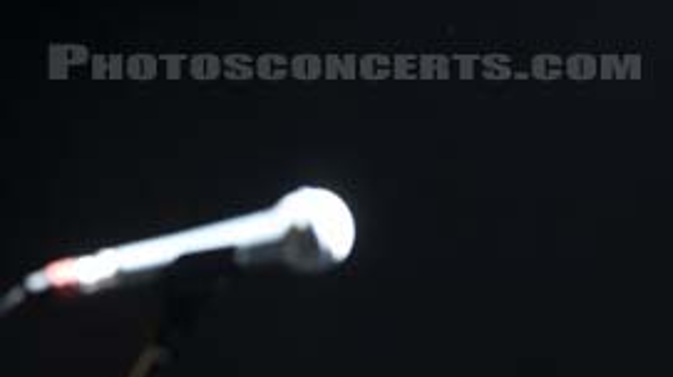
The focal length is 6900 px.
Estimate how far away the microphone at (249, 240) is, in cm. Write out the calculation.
Edge pixels: (8, 289), (355, 242)
Real span across the view ~ 23.2 cm
Span in pixels = sqrt((355 - 8)**2 + (289 - 242)**2) = 350 px
Depth = focal length * real span / span in pixels = 6900 * 23.2 / 350 = 457.4 cm
